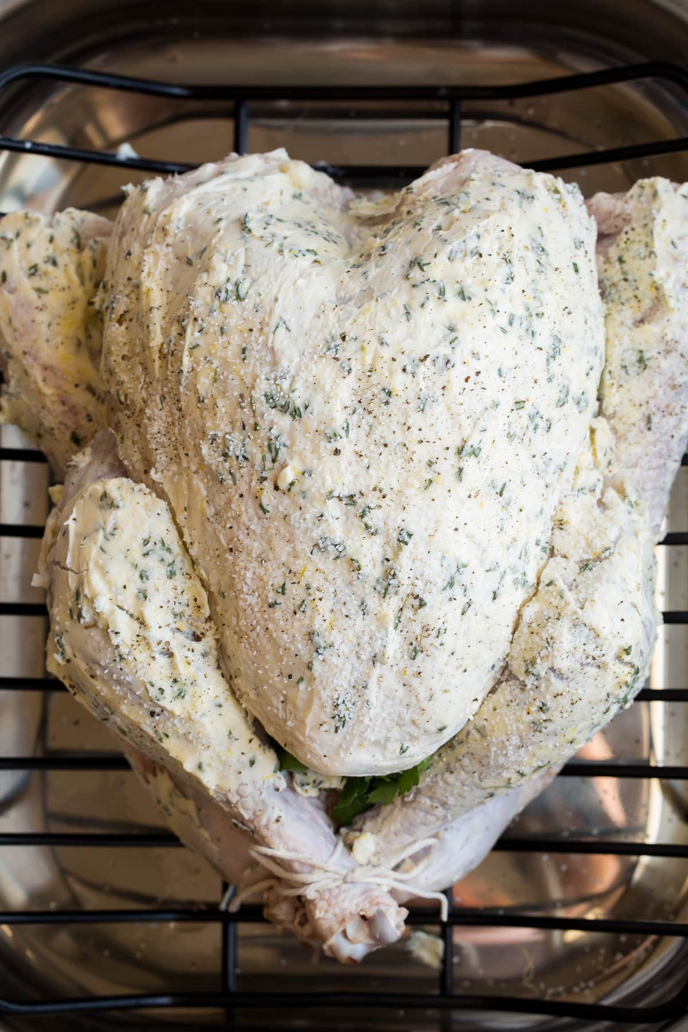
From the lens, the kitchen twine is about sixty-eight centimetres away.
